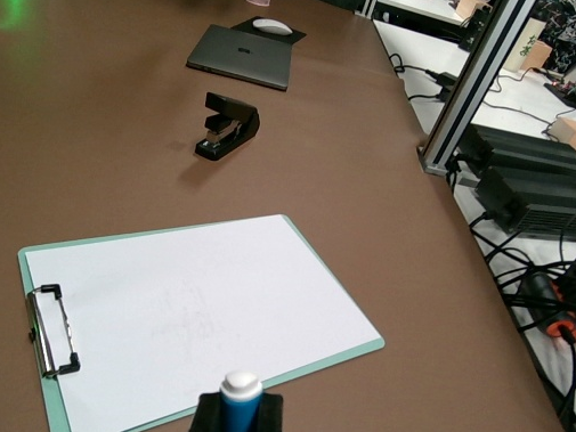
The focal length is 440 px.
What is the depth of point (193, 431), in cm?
13.2
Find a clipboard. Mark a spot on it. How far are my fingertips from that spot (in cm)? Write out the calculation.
Where the fingertips would meet: pixel (243, 423), depth: about 16.4 cm
Clipboard: pixel (144, 317), depth: about 40.2 cm
Forward = object depth - fingertip depth = 40.2 - 16.4 = 23.8 cm
Right of the fingertips: about -10.6 cm
Down from the fingertips: about -1.0 cm
Total distance = sqrt(forward^2 + right^2 + down^2) = sqrt(23.8^2 + (-10.6)^2 + (-1.0)^2) = 26.1 cm
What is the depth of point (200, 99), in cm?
78.5
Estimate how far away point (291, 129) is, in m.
0.79
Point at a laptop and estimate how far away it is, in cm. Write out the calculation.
Pixel: (232, 53)
Edges: (197, 44), (289, 67)
Apparent span = sqrt((289 - 197)^2 + (67 - 44)^2) = 95 px
Real span: about 21.0 cm
Depth = focal length * real span / apparent span = 440 * 21.0 / 95 = 97.3 cm
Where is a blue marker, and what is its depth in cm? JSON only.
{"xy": [242, 385], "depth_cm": 14.7}
